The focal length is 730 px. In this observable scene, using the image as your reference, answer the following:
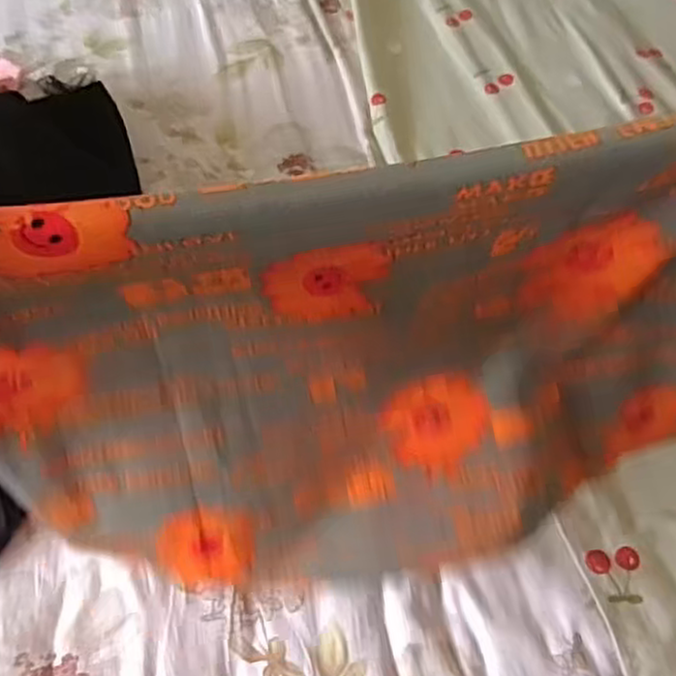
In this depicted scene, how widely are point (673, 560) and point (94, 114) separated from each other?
0.715 metres

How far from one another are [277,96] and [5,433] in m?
0.591

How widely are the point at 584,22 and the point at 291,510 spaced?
2.598 feet

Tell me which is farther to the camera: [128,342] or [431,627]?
[431,627]

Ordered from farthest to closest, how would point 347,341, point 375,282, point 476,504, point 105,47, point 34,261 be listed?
point 105,47, point 476,504, point 347,341, point 375,282, point 34,261

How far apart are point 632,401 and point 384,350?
0.209m

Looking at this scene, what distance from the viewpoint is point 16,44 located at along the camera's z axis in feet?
3.140

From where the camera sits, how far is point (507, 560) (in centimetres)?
57.8

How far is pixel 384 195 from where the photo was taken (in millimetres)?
332

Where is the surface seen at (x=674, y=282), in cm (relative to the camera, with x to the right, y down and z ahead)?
(21.5, -3.5, 46.7)

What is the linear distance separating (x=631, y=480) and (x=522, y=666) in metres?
0.180

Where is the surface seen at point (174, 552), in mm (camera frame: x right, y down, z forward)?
(-115, 152, 511)

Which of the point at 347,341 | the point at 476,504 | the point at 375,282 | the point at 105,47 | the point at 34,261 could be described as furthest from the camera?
the point at 105,47

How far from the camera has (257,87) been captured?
2.967 ft

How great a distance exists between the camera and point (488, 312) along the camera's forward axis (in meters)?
0.467

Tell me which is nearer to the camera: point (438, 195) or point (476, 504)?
point (438, 195)

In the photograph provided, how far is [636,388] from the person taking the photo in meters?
0.537

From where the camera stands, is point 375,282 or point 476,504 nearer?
point 375,282

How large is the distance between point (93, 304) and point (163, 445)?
0.131 m

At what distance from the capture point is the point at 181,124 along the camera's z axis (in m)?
0.869

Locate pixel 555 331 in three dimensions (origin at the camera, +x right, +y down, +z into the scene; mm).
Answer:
(144, -4, 484)

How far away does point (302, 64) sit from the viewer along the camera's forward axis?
91.8 cm

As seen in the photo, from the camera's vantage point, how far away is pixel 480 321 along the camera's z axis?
47.2 centimetres
